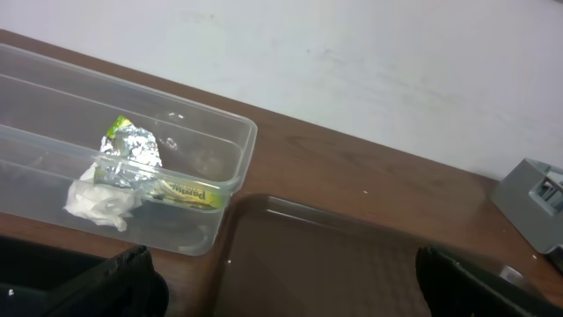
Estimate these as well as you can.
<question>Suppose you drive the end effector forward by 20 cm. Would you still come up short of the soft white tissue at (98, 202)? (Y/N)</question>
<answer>N</answer>
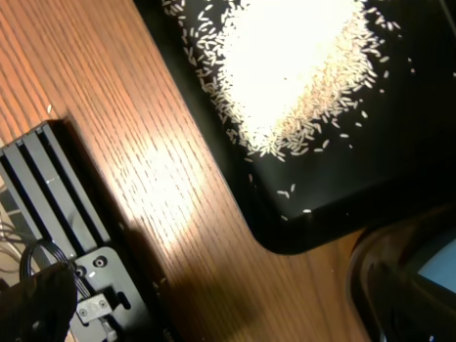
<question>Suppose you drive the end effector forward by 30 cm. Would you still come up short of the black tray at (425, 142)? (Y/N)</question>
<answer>N</answer>
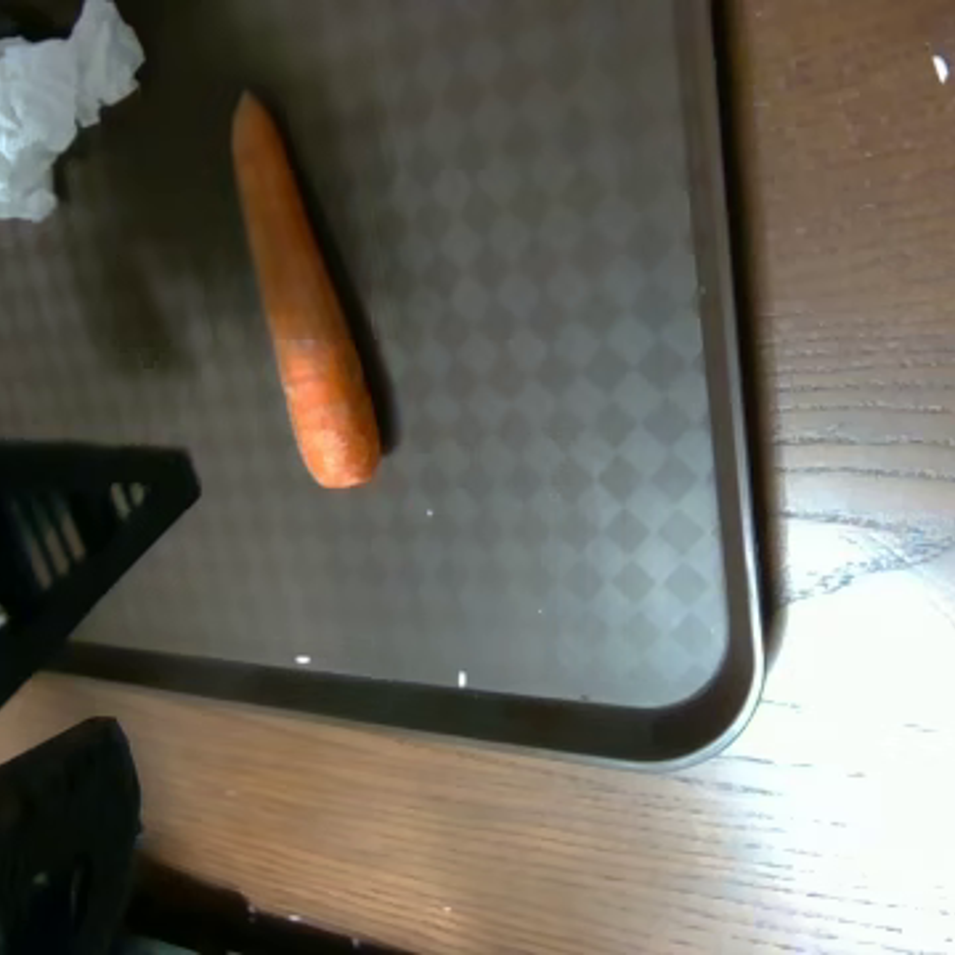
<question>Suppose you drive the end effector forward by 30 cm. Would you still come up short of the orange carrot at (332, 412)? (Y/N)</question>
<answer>N</answer>
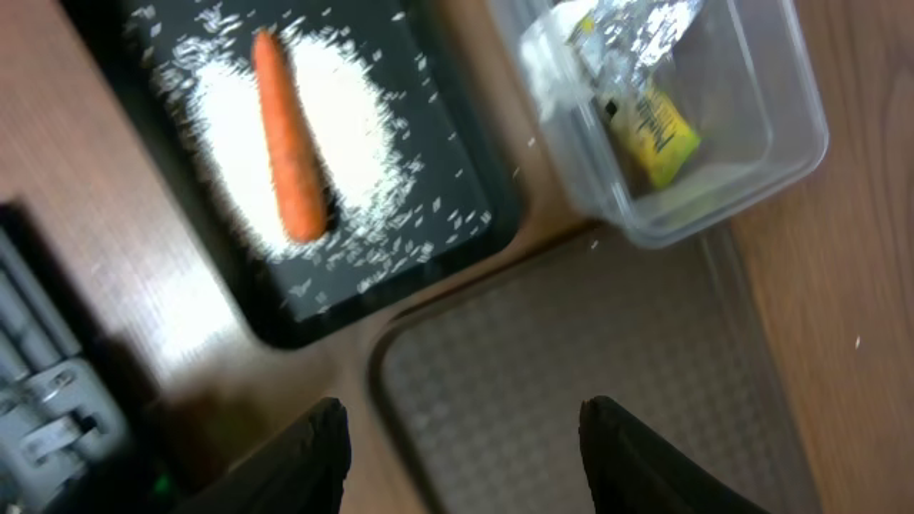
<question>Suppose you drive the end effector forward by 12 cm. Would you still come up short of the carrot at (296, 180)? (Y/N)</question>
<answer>Y</answer>
